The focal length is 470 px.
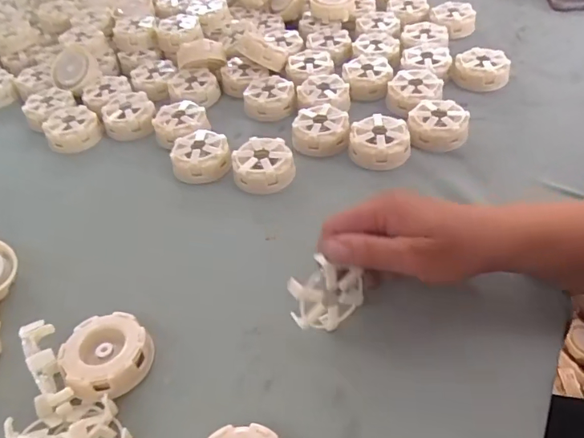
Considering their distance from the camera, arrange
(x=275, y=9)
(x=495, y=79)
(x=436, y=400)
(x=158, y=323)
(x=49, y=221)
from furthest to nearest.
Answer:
1. (x=275, y=9)
2. (x=495, y=79)
3. (x=49, y=221)
4. (x=158, y=323)
5. (x=436, y=400)

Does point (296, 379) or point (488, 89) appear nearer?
point (296, 379)

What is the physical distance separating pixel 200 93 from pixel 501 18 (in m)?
0.417

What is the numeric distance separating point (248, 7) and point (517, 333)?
558mm

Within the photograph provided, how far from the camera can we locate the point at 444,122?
0.480 meters

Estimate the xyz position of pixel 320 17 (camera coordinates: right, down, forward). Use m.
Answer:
(0.038, -0.272, 0.634)

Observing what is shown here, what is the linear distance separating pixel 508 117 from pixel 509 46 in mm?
148

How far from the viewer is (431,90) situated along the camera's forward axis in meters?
0.516

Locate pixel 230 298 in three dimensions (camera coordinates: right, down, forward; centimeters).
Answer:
(-5.1, 6.5, 39.0)

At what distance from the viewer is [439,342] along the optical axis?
34.0cm

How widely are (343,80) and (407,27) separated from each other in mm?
143

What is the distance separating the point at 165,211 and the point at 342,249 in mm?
210

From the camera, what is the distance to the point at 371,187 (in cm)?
46.4

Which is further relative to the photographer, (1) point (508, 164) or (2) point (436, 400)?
(1) point (508, 164)

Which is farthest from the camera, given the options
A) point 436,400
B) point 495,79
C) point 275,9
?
point 275,9

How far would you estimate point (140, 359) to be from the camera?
1.088ft

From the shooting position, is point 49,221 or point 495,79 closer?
point 49,221

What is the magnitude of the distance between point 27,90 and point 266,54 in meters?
0.300

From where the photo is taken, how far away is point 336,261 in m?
0.324

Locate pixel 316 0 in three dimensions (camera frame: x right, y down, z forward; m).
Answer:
(0.033, -0.298, 0.640)

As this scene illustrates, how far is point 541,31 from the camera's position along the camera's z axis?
617 mm

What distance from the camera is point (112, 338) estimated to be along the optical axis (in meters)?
0.347

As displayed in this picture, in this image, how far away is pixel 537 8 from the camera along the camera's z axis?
652mm
